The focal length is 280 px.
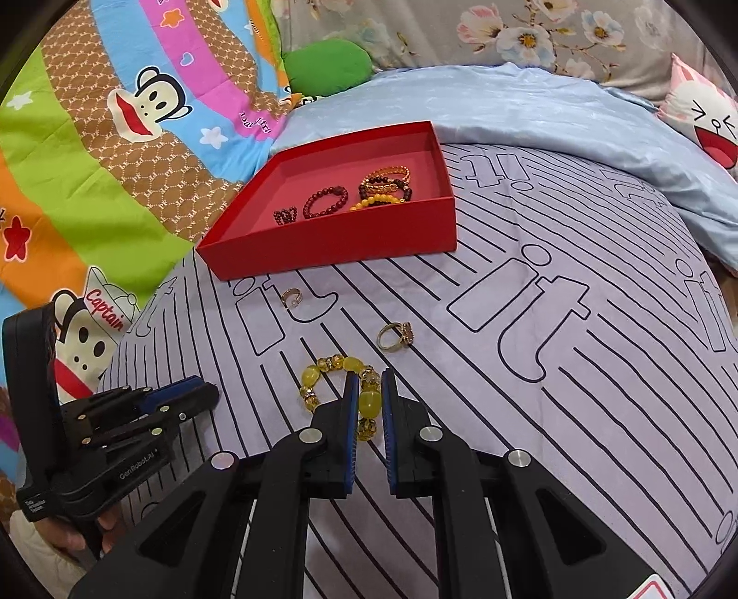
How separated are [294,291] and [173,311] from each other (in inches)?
6.57

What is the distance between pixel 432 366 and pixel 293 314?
0.117 metres

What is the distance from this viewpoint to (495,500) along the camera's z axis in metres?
0.063

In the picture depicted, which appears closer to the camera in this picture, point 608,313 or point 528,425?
point 528,425

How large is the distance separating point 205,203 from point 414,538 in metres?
0.542

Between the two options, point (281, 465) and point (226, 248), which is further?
point (226, 248)

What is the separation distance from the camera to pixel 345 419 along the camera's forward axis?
88mm

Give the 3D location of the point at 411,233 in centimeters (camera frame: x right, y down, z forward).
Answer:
(3.1, -5.8, 20.9)

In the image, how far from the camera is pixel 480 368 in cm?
15.7

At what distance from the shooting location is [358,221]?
0.205m

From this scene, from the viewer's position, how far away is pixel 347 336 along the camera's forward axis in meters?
0.196

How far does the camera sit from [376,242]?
220mm

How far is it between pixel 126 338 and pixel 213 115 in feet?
1.598

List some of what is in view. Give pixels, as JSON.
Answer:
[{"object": "yellow bead bracelet", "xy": [339, 389]}]

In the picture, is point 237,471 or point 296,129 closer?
point 237,471

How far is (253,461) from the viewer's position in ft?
0.230

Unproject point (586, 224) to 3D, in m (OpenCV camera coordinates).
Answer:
(0.206, -0.082, 0.206)

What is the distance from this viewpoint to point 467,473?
0.201ft
